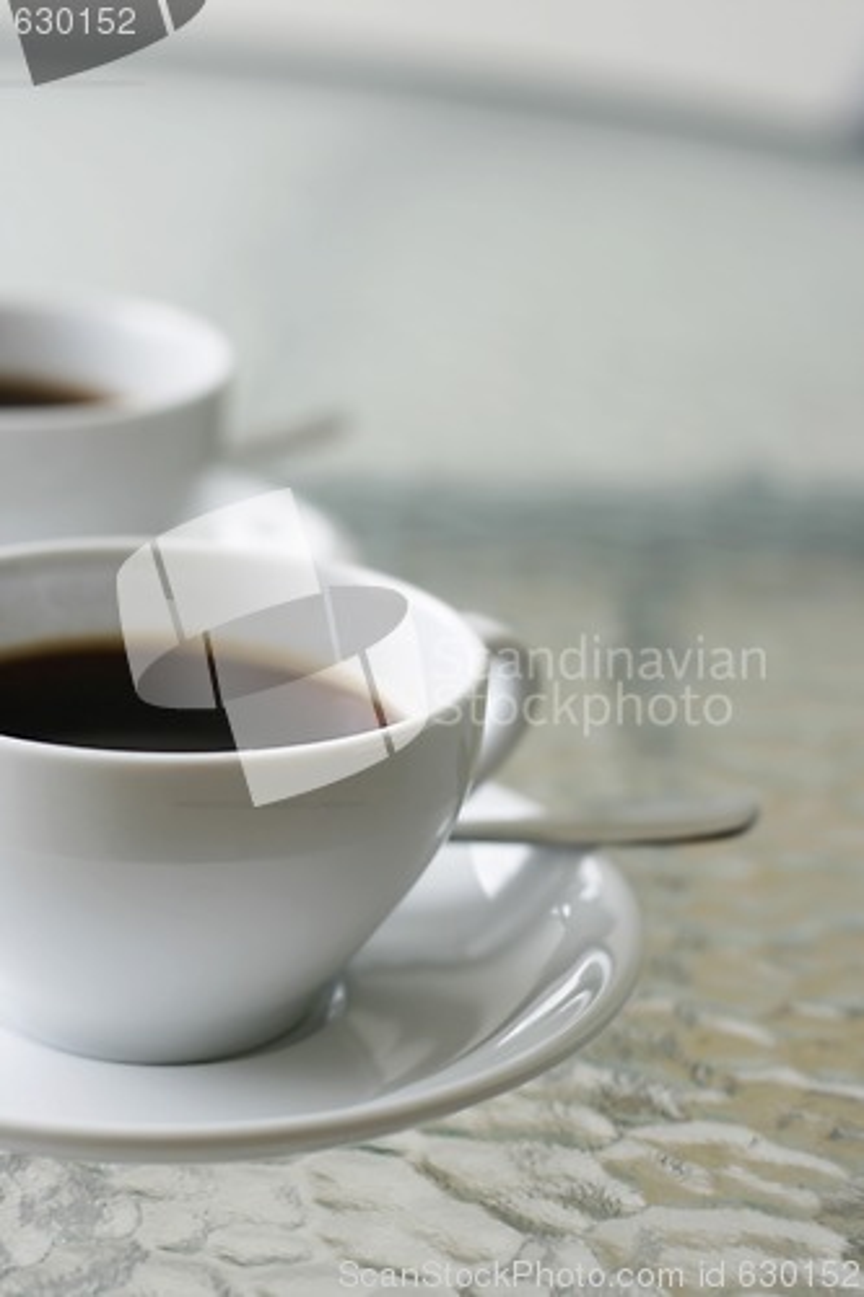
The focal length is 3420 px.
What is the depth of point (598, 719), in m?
0.692
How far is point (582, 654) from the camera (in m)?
0.720
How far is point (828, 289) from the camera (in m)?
0.993
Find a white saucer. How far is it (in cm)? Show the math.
Position in the image: (260, 517)
Edge pixels: (190, 494), (354, 548)
Size in pixels = √((354 − 190)² + (548 − 494)²) = 173 px
Actual size ≈ 3.7 cm
Distance = focal length × actual size / size in pixels = 3420 × 3.7 / 173 = 73.1 cm
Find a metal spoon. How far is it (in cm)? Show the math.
Position in the image: (621, 823)
Edge pixels: (452, 836), (758, 813)
Size in pixels = √((758 − 452)² + (836 − 813)²) = 307 px
Actual size ≈ 5.4 cm
Distance = focal length × actual size / size in pixels = 3420 × 5.4 / 307 = 60.2 cm
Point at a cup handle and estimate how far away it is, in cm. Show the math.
Position in the image: (502, 693)
Edge pixels: (494, 771), (504, 626)
Size in pixels = √((504 − 494)² + (771 − 626)²) = 145 px
Actual size ≈ 2.6 cm
Distance = focal length × actual size / size in pixels = 3420 × 2.6 / 145 = 61.3 cm
